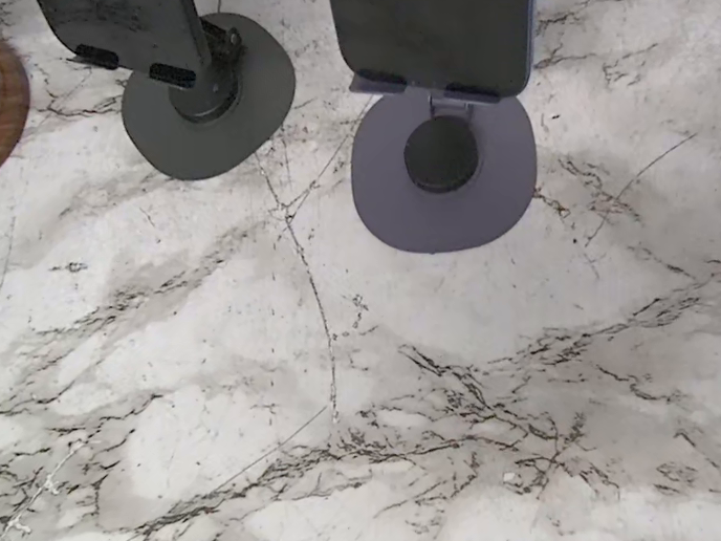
What's the 3D distance the surface at (546, 43) to the surface at (290, 172) (centimetres)?
about 13.0 cm

Order the surface at (590, 173) and the surface at (228, 126) by distance to the camera: which is closest?
the surface at (590, 173)

Report the depth value at the surface at (546, 43). Use centimetres.
about 32.6 cm

what depth is the surface at (618, 298) at
Use centimetres.
about 27.5 cm

Let me know the depth of the surface at (364, 394). Use centimetres.
about 28.5 cm

Give the depth of the surface at (268, 180) relative to the camera. Use centimetres.
about 33.3 cm

What's the depth of the surface at (290, 172) in this frame (centimetres)?
about 33.2 cm

So how far is the surface at (268, 180) from the surface at (590, 173) (centimetres)?
about 14.4 cm

